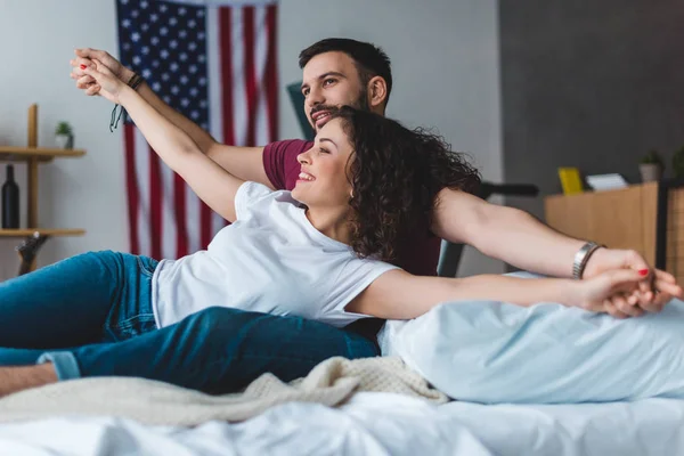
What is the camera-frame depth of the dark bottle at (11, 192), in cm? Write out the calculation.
Edges: (10, 164), (10, 229)
Physical span parallel to the image plane ≈ 33.2 cm
Span in pixels = 229 − 164 = 65 px
Focal length ≈ 800 px
Depth = focal length × physical span ÷ span in pixels = 800 × 33.2 ÷ 65 = 408.6 cm
